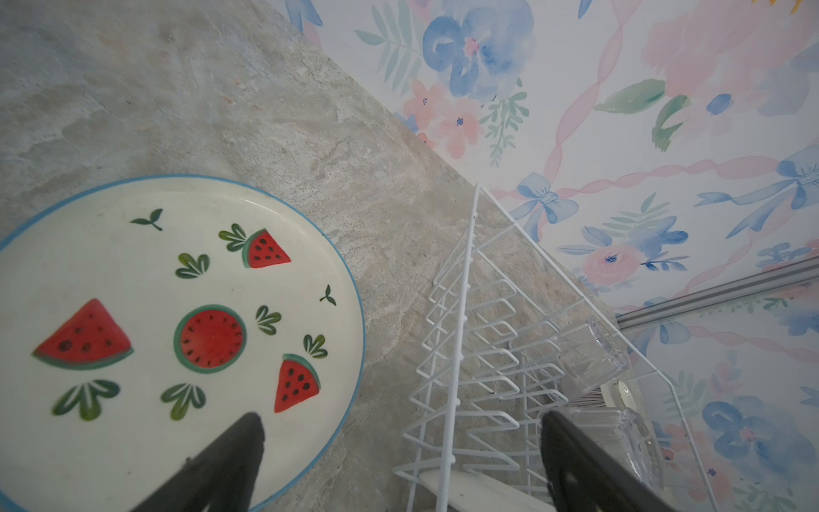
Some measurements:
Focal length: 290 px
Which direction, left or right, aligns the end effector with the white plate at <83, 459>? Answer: left
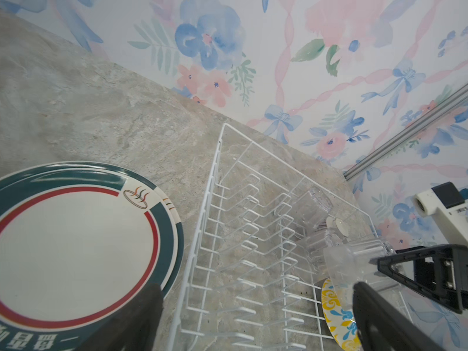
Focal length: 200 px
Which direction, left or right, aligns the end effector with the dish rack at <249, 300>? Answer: left
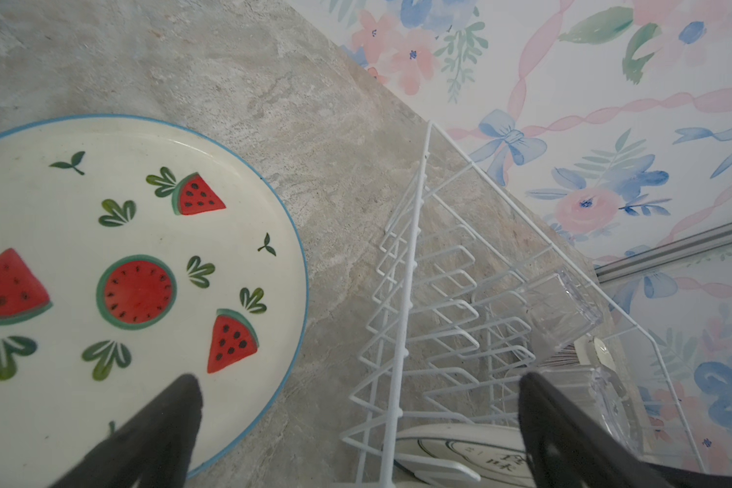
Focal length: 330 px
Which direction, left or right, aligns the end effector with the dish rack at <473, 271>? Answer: right
